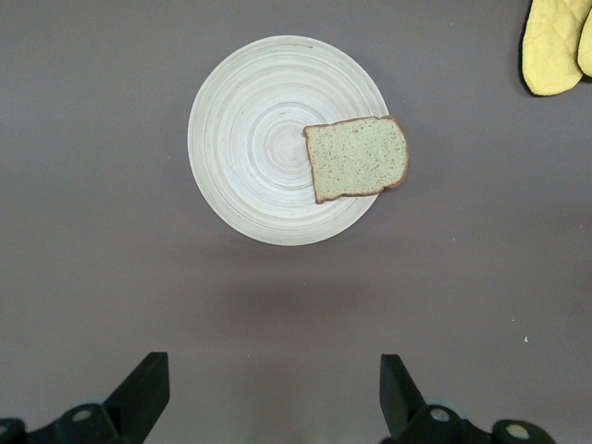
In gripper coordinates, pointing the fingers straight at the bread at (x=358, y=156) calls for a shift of 95 mm right and 130 mm up.
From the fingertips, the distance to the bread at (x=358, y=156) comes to 395 mm.
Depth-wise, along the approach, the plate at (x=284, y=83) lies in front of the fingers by 379 mm.
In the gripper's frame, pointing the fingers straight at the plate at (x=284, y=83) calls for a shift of 11 mm left and 237 mm up.
